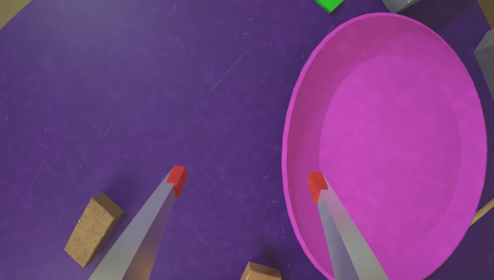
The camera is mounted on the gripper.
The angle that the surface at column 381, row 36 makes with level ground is 28°.
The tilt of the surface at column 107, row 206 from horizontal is 89°.
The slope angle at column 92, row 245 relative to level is 1°.
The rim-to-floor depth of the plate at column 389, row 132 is 21 millimetres.
